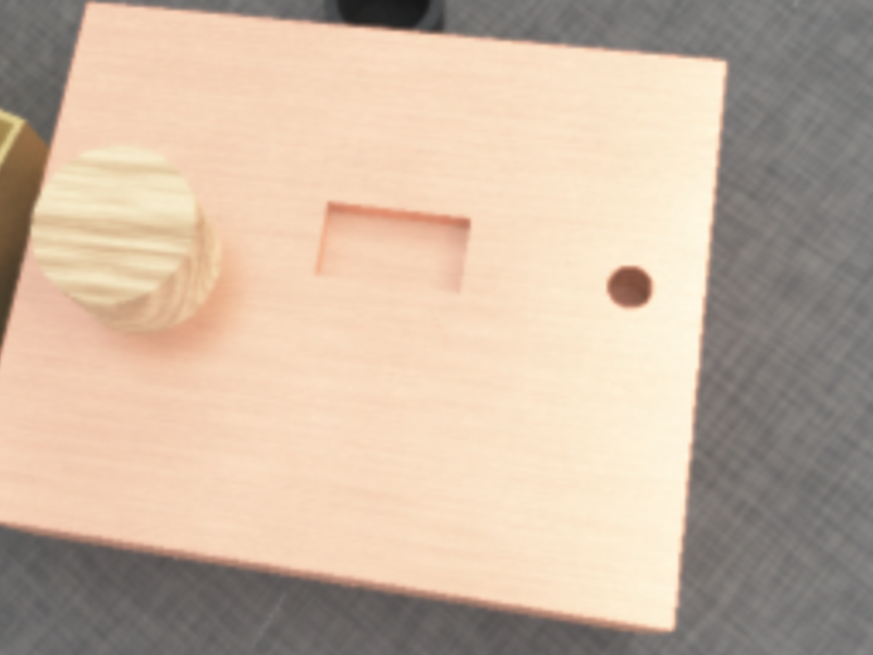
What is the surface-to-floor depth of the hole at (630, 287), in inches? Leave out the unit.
0.7

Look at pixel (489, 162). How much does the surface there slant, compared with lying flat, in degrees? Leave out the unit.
0

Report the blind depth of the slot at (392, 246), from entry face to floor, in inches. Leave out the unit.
0.3

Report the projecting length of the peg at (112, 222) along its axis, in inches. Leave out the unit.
1.3

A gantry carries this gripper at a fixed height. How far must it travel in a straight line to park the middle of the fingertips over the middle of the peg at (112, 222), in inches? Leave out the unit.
6.2

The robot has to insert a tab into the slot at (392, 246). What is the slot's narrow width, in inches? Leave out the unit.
0.9

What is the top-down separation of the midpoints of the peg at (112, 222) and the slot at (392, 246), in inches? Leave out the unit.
3.0

